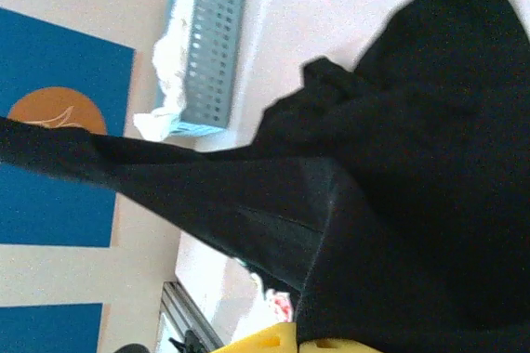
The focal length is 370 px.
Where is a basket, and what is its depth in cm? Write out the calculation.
Location: (214, 43)
Opposite edges: (188, 57), (235, 66)
Size in pixels = √((235 - 188)² + (66 - 57)²) = 48 px
Real size ≈ 7.7 cm
Distance from the camera = focal length × real size / size in pixels = 370 × 7.7 / 48 = 59.4 cm
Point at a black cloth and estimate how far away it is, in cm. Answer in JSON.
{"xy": [414, 191], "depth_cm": 24.6}
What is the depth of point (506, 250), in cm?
20.8
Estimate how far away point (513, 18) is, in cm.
22.9
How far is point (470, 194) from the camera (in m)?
0.222
